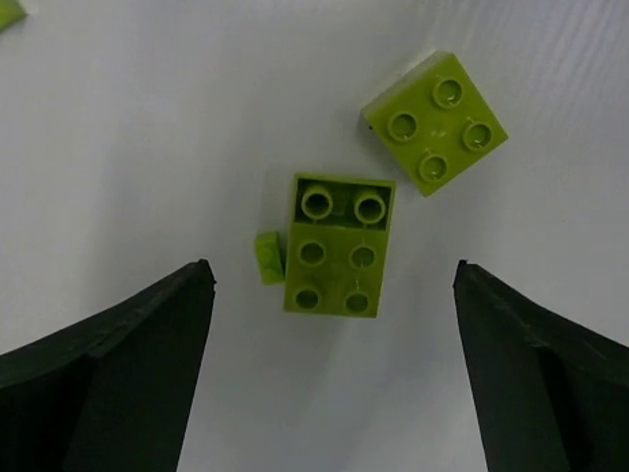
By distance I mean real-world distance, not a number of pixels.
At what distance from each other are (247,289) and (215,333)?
22 millimetres

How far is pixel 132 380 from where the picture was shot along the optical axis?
0.341 ft

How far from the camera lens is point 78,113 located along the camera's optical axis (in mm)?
171

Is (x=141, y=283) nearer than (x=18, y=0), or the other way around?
(x=18, y=0)

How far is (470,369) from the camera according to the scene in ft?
0.444

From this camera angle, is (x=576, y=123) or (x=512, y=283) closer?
(x=576, y=123)

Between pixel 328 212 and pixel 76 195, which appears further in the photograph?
pixel 76 195

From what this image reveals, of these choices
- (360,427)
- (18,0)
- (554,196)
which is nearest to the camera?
(18,0)

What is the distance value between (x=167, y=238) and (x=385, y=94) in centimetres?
8.8

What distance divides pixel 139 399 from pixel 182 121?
0.095 meters

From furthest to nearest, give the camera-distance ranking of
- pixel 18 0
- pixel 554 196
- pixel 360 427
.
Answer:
1. pixel 360 427
2. pixel 554 196
3. pixel 18 0

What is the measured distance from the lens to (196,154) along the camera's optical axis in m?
0.176

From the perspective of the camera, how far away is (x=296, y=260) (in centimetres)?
17.0

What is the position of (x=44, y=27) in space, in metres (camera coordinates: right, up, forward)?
(-0.081, 0.062, 0.162)

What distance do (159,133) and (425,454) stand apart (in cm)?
16.4

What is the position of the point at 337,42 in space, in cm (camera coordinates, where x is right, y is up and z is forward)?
(0.7, 6.0, 16.2)

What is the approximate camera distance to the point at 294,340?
0.664ft

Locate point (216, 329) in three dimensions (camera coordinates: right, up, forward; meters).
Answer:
(-0.036, -0.034, 0.201)

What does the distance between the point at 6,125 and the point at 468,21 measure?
149 millimetres

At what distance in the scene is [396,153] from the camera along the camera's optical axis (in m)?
0.157

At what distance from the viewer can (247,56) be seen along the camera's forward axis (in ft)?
0.539

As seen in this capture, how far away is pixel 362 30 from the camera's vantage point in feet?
0.527

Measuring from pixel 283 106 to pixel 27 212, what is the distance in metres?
0.093
